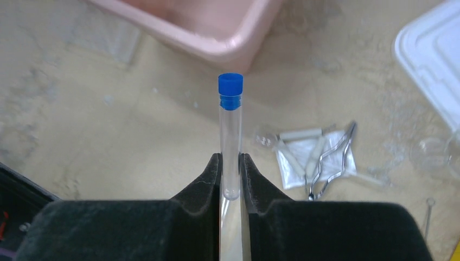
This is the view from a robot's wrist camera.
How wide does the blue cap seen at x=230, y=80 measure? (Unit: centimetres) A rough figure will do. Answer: Edge to edge, the blue cap seen at x=230, y=80 spans 1 centimetre.
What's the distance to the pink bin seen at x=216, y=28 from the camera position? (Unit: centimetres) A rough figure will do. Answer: The estimated depth of the pink bin seen at x=216, y=28 from the camera is 35 centimetres.
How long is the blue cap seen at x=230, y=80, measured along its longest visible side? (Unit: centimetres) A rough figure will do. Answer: Taking its longest dimension, the blue cap seen at x=230, y=80 measures about 2 centimetres.
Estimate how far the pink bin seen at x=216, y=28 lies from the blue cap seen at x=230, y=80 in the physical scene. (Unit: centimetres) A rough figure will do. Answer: From the blue cap seen at x=230, y=80 to the pink bin seen at x=216, y=28 it is 27 centimetres.
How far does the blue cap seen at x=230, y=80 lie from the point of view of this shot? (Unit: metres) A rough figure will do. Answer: Relative to the camera, the blue cap seen at x=230, y=80 sits at a depth of 0.11 metres.
